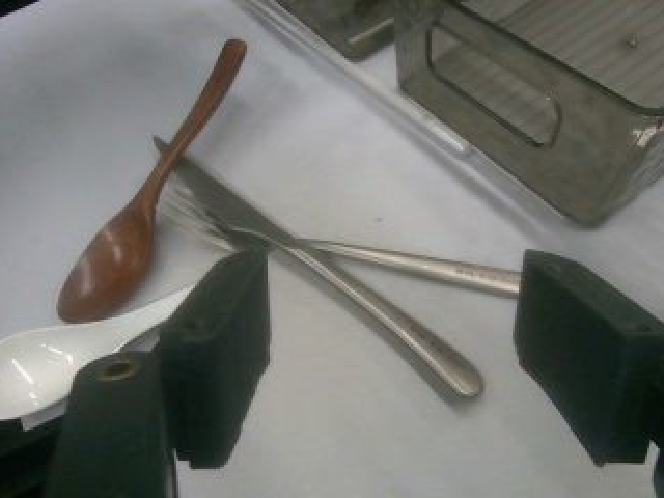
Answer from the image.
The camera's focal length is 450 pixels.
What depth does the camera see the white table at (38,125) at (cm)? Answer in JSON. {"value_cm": 32.7}
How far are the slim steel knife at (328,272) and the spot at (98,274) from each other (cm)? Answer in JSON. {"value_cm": 11.6}
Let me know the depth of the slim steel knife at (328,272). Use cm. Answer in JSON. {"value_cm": 21.8}
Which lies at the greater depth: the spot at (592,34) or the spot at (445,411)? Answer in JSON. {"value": "spot at (592,34)"}
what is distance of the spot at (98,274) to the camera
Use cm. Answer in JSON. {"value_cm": 23.0}
